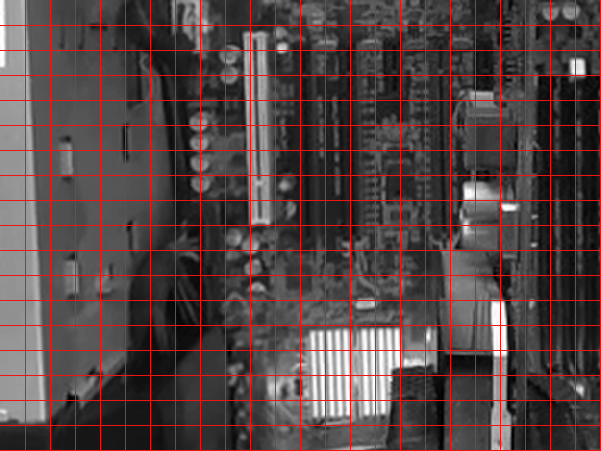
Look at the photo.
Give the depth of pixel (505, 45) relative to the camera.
38.8 cm, roughly.
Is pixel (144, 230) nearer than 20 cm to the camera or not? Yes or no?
No.
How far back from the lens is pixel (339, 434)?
That's 42.8 cm.
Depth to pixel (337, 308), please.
I'd say 41.8 cm.
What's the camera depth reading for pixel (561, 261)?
About 40.1 cm from the camera.
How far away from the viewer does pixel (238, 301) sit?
Estimated at 42.3 cm.
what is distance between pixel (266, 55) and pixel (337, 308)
Best guess: 12.1 cm.
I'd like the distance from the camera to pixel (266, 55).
38.9 cm, roughly.
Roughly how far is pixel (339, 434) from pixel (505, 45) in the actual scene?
Roughly 19.6 cm in a straight line.
